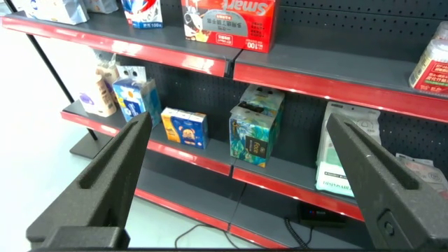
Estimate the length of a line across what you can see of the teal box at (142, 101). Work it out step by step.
True size ≈ 15.0 cm
Edge pixels: (120, 107), (158, 97)
Size in the image = √((158 − 120)² + (107 − 97)²) = 39 px
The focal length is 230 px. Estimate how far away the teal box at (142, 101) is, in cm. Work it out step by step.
Depth = focal length × true size ÷ size in the image = 230 × 15.0 ÷ 39 = 88.5 cm
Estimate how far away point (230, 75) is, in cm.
55.0
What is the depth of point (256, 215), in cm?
103.4
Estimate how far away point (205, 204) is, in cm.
106.9
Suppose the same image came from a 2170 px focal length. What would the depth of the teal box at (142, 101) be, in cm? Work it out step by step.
Depth = focal length × true size ÷ size in the image = 2170 × 15.0 ÷ 39 = 834.6 cm
